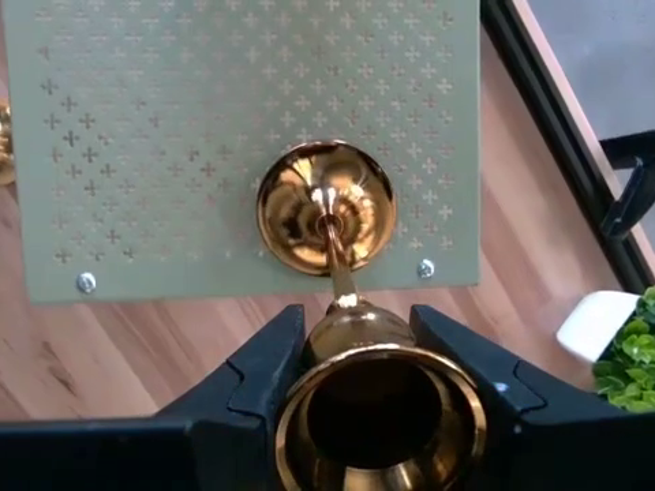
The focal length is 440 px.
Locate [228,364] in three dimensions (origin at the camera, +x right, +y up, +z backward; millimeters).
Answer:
(-16, -20, -73)

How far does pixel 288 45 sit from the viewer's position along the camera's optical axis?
8.54 inches

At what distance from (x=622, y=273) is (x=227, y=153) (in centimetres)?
37.4

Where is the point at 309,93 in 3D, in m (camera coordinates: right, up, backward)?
(-0.009, 0.076, -0.220)

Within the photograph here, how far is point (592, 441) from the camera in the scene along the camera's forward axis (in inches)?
1.79

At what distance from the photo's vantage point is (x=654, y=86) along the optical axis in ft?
4.407

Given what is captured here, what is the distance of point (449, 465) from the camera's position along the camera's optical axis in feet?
0.245

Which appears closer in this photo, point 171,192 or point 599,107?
point 171,192

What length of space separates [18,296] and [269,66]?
293 mm

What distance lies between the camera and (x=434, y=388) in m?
0.075

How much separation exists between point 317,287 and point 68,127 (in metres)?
0.143

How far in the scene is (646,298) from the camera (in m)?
0.332

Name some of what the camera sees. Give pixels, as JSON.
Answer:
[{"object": "tall gold candle stick holder", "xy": [336, 259]}]

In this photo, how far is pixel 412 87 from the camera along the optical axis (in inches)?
8.88

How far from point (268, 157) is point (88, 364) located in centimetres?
26.6

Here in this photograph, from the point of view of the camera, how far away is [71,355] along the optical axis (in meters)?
0.362

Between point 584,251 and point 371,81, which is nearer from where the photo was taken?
point 371,81

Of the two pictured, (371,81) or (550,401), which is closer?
(550,401)
